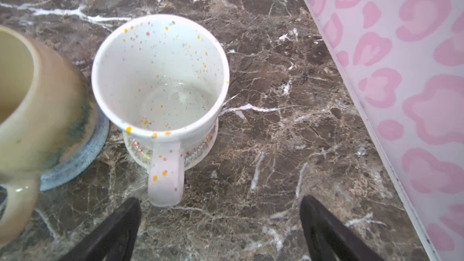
<question>How far should the hand move laterally to line up with the cream coaster at x=201, y=152?</question>
<answer>left: 1.8 cm</answer>
<question>Exercise: find the lateral displacement from the fingertips to the grey-blue coaster at x=80, y=163.
A: left: 13.6 cm
B: right: 13.6 cm</question>
<answer>A</answer>
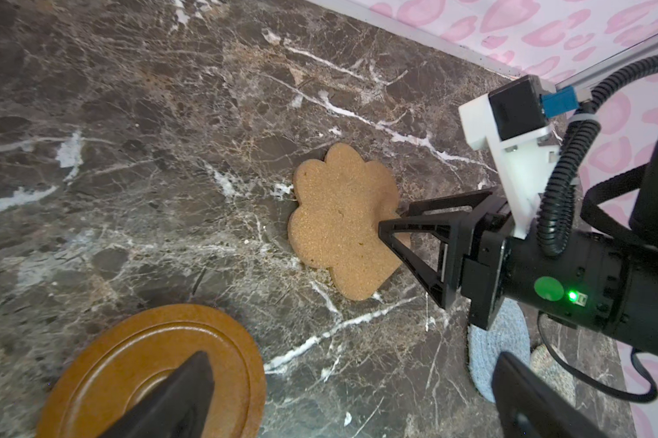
<question>How far should the hand move laterally to line up with the paw-shaped coaster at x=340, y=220?</question>
<answer>left: 0.5 cm</answer>
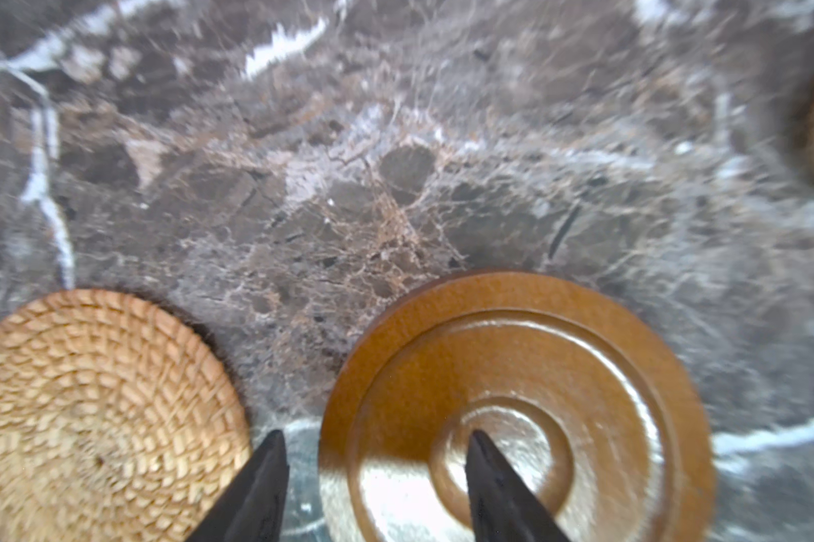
<question>How far should the hand move laterally to line up with the rattan coaster at x=95, y=414?
A: left: 9.3 cm
B: right: 9.3 cm</question>
<answer>A</answer>
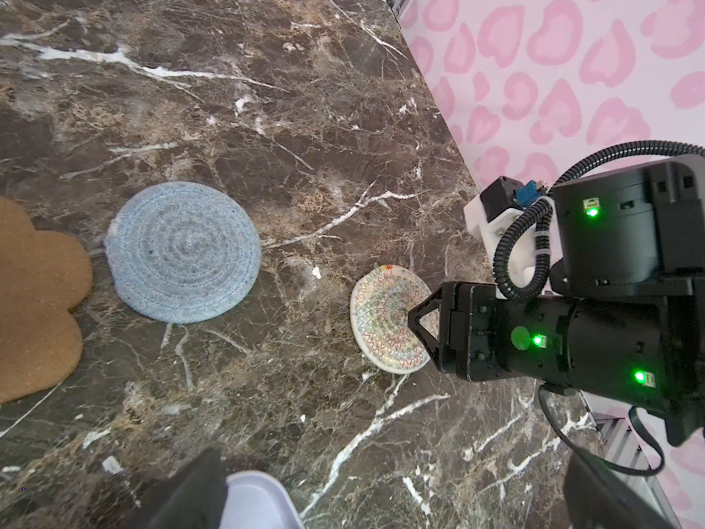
<question>How far should the hand move laterally to line up with the grey-blue coaster at x=182, y=259?
A: left: 15.6 cm
B: right: 15.6 cm</question>
<answer>A</answer>
